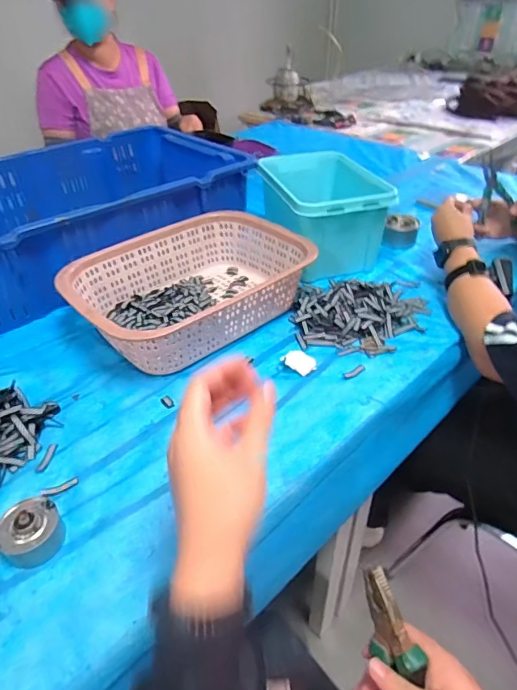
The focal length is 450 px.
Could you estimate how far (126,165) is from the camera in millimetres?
1151

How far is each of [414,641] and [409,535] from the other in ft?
2.616

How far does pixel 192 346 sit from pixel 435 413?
40.7 centimetres

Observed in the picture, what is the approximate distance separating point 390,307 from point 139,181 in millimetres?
760

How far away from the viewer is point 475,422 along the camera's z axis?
741 mm

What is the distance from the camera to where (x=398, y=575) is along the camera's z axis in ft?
3.745

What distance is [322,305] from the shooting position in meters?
0.760

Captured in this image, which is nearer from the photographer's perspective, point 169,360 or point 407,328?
point 169,360

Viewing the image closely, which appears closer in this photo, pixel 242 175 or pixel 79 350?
pixel 79 350

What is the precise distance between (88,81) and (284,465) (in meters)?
1.432

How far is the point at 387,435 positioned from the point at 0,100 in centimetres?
205.8

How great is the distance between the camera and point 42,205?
42.45 inches

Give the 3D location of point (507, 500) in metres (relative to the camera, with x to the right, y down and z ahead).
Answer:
(0.408, 0.256, 0.747)

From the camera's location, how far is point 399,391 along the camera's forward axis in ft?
2.099

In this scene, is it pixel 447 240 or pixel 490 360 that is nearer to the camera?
pixel 490 360

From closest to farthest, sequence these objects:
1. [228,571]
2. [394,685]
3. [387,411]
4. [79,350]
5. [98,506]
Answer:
[228,571]
[394,685]
[98,506]
[387,411]
[79,350]

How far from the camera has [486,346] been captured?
26.25 inches

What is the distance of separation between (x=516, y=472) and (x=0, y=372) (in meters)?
0.815

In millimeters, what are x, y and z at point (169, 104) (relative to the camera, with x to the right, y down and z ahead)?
(-320, -863, 1629)

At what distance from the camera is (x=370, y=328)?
0.712m

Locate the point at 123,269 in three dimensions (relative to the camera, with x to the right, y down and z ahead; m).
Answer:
(-0.233, -0.131, 0.786)

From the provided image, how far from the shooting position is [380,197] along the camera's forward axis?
0.776 meters

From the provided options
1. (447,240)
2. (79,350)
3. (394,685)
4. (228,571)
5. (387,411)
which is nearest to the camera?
(228,571)
